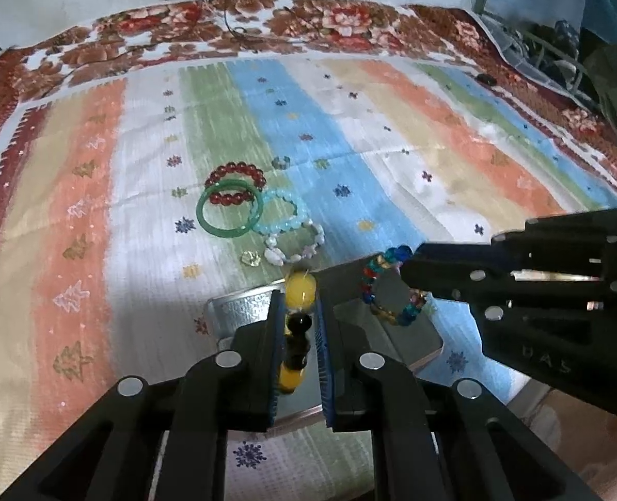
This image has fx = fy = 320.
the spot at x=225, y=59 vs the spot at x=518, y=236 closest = The spot at x=518, y=236
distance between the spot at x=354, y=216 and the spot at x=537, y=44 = 148 centimetres
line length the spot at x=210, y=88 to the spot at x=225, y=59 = 16 centimetres
